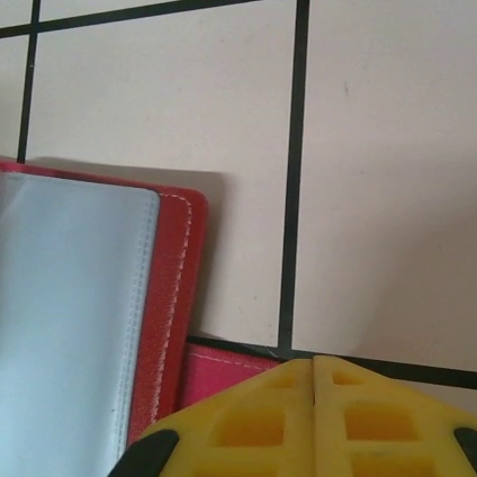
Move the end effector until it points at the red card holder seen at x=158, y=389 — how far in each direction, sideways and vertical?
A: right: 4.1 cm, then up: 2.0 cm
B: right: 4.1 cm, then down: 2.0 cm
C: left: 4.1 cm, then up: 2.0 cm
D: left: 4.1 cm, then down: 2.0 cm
D

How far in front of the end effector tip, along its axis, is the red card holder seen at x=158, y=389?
1.7 cm

